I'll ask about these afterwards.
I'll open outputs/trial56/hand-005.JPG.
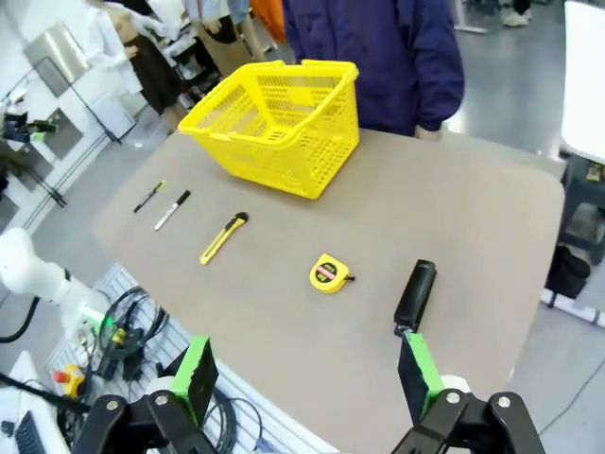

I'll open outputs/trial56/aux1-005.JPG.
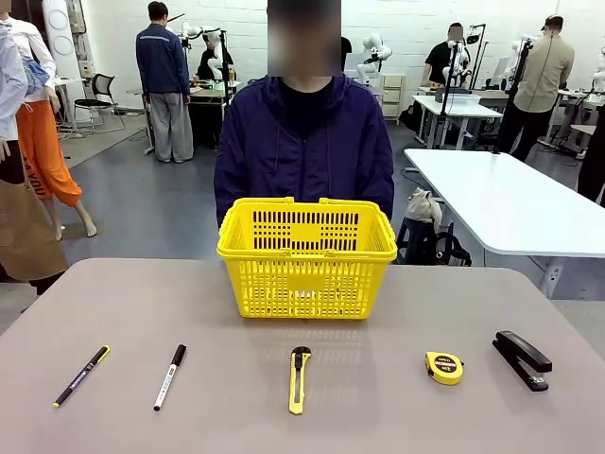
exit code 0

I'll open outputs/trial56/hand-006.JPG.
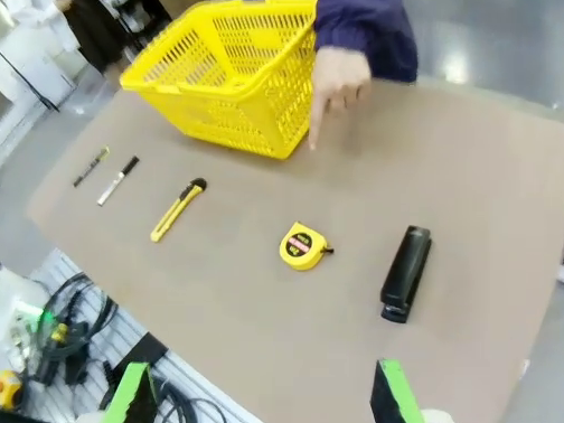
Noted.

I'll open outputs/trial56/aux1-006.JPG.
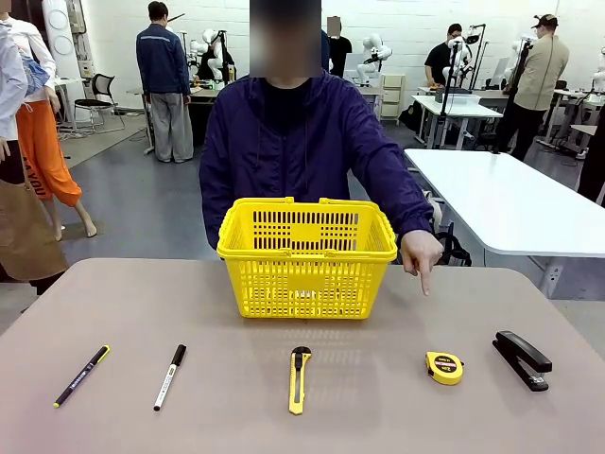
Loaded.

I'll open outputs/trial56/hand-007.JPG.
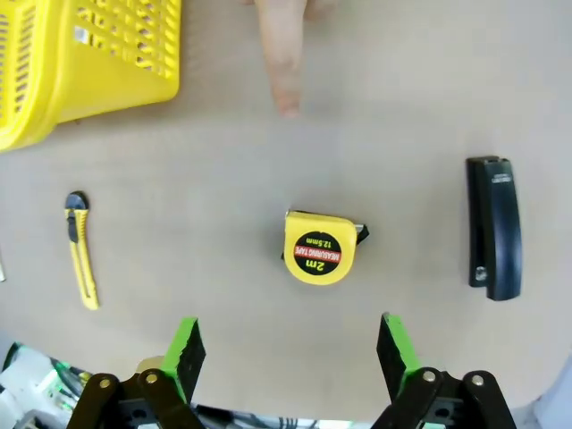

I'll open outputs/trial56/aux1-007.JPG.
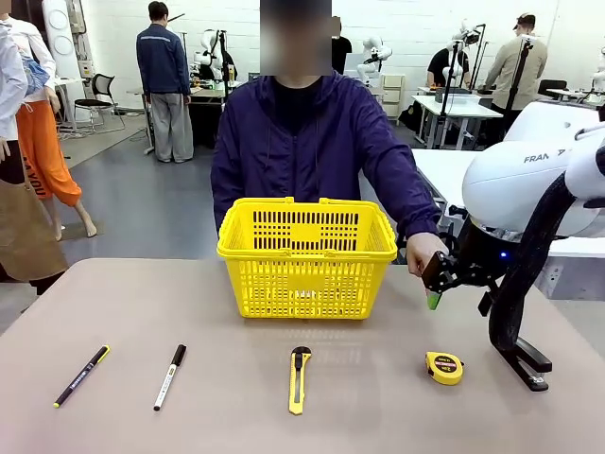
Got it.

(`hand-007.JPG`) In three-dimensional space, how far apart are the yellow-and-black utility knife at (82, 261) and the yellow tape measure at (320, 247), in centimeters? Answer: Roughly 27.0 centimeters.
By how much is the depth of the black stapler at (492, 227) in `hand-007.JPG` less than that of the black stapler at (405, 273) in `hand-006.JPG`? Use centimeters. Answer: 23.6 centimeters.
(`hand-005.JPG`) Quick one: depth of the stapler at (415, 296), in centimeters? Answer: Roughly 46.0 centimeters.
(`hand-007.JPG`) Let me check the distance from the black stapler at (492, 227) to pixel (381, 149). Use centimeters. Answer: Roughly 11.1 centimeters.
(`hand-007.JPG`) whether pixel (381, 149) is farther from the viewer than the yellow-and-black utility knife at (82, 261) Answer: No.
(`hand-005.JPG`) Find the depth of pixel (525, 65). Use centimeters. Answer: Roughly 207.8 centimeters.
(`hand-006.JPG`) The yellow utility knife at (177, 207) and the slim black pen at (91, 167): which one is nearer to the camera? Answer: The yellow utility knife.
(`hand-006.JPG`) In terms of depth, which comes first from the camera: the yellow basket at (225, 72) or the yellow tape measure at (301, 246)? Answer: The yellow tape measure.
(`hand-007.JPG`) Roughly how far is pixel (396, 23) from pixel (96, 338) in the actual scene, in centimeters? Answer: Roughly 49.3 centimeters.
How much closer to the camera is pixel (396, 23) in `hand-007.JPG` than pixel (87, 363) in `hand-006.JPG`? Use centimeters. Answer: 55.6 centimeters.
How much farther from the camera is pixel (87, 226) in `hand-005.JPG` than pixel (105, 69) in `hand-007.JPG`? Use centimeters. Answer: 271.1 centimeters.
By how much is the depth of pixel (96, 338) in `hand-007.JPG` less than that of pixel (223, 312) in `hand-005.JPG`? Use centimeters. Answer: 25.4 centimeters.
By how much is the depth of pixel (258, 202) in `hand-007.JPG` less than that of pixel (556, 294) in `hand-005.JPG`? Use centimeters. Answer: 86.0 centimeters.
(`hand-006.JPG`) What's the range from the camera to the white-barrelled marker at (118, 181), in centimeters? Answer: Roughly 85.2 centimeters.
